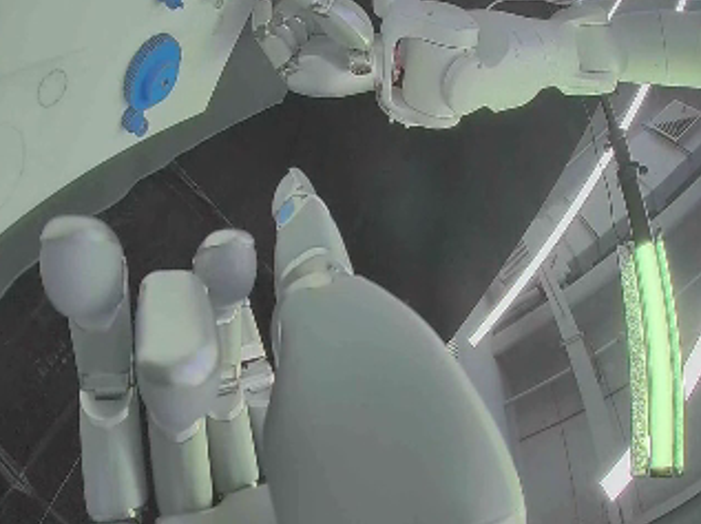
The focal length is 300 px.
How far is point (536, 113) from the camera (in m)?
0.963
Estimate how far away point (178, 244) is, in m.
0.816
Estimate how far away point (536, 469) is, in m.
2.033
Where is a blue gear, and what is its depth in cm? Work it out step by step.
Location: (153, 71)
Opposite edges: (135, 109), (171, 35)
Size in the image = √((171 - 135)² + (109 - 35)²) = 82 px
True size ≈ 5.9 cm
Distance = focal length · true size / size in the image = 300 · 5.9 / 82 = 21.6 cm
